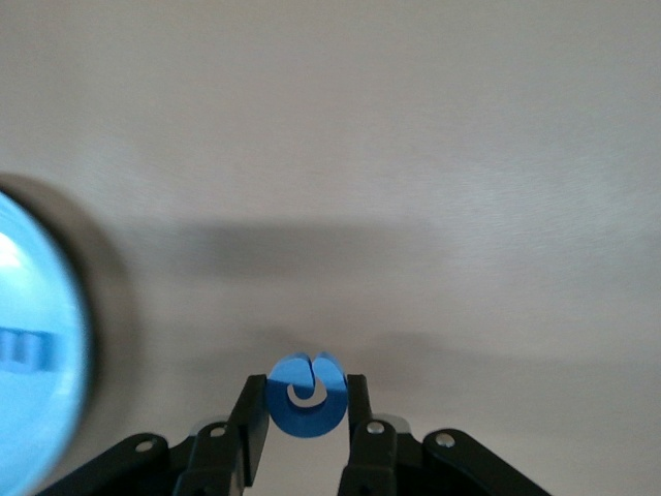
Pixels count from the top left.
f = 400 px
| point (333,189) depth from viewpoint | 0.206 meters |
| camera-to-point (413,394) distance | 0.206 meters |
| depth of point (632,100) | 0.189 meters |
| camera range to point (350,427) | 0.123 meters |
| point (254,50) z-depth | 0.207 meters |
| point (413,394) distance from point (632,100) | 0.178 meters |
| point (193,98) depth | 0.211 meters |
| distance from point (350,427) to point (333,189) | 0.119 meters |
